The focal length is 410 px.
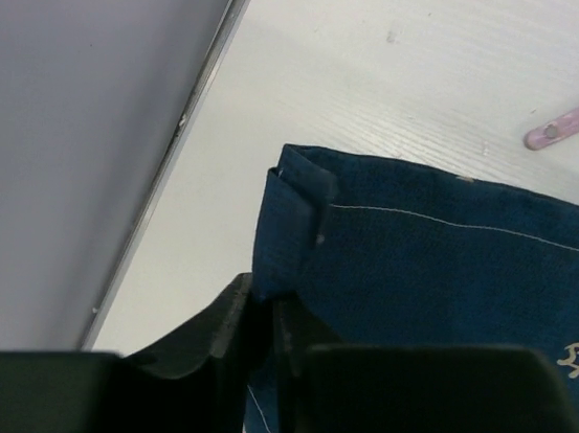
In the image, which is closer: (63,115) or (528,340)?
(528,340)

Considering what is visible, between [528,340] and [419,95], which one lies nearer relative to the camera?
[528,340]

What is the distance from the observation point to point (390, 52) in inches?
10.19

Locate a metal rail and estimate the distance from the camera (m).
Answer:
(188, 126), 0.302 m

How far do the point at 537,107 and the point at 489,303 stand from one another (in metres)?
0.115

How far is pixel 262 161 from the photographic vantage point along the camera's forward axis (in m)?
0.283

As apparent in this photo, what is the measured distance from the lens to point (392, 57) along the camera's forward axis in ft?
0.848

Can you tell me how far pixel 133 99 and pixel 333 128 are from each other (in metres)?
0.145

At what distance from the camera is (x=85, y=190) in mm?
295

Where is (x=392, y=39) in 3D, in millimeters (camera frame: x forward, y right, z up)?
(258, 63, 109)

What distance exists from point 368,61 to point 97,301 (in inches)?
12.22

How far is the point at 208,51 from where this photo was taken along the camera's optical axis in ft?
0.998

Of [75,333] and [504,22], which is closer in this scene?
[504,22]

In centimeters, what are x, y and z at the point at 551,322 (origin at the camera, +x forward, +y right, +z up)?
(22.0, 14.2, -5.8)

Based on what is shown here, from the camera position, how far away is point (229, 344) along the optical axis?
0.277 feet

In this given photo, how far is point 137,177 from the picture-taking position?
1.096 ft

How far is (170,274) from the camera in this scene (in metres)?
0.306

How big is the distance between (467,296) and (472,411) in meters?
0.212
